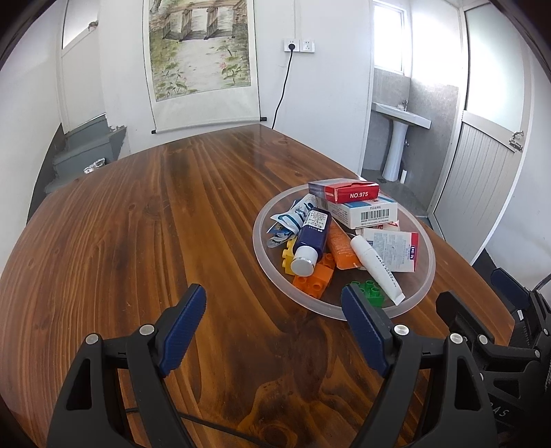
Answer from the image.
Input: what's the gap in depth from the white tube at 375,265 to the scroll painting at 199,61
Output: approx. 71.7 cm
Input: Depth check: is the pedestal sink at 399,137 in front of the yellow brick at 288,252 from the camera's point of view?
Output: no
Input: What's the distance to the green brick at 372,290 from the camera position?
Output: approx. 17.1 cm
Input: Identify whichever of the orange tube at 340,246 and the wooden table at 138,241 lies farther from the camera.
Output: the wooden table
